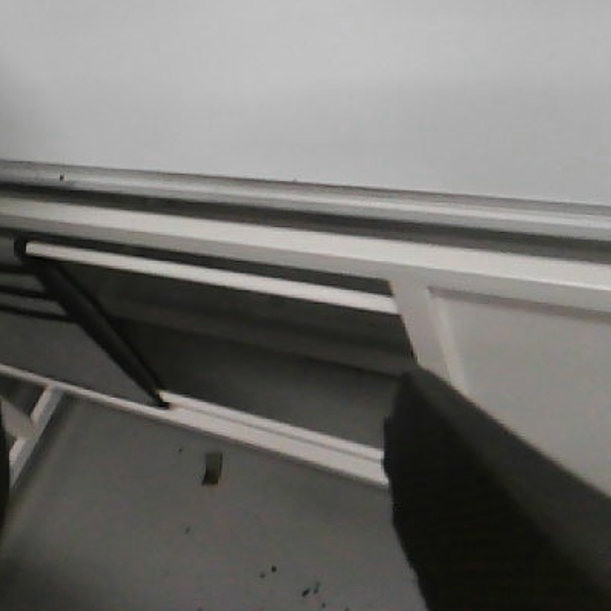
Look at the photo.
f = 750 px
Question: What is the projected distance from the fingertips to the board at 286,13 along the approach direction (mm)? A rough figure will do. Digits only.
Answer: 192

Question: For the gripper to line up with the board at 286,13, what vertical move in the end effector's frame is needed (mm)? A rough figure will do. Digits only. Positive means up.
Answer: 47

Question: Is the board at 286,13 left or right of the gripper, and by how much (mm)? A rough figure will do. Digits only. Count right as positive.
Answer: 34

